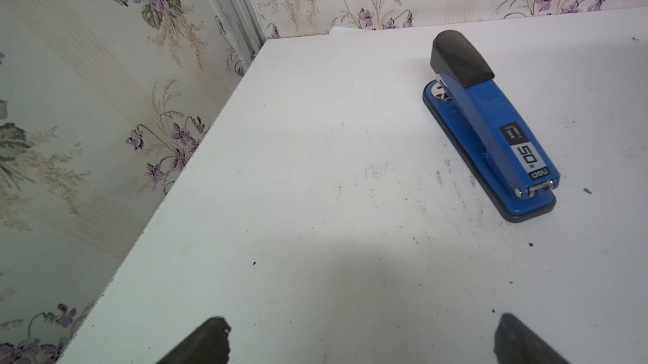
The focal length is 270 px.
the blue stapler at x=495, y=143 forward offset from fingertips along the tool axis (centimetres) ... 11.0
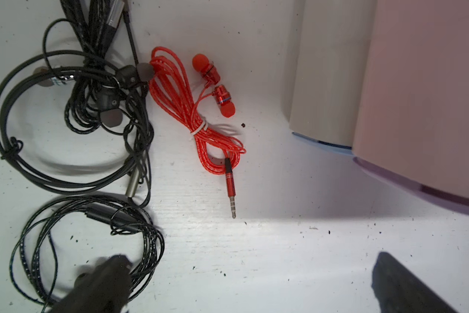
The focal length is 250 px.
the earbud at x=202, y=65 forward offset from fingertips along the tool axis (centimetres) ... 12.0
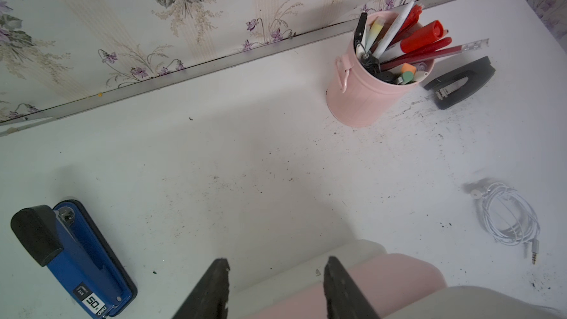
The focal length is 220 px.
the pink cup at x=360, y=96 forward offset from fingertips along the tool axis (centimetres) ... 20.1
